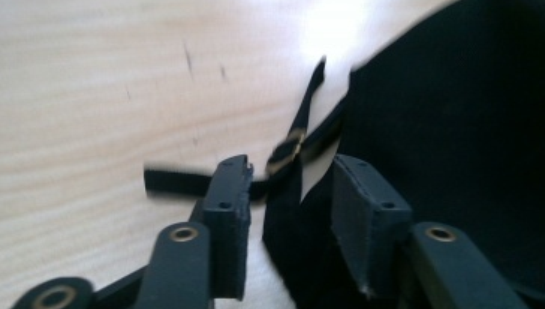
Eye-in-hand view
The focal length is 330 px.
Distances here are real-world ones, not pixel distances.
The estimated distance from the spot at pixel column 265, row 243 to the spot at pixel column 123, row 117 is 0.115 m.
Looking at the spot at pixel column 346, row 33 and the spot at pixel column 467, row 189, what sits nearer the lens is the spot at pixel column 467, row 189.
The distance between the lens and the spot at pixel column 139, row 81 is 0.212 m.
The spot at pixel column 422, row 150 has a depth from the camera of 0.184 m.
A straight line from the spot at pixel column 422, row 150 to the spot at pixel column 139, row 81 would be 0.179 m long.
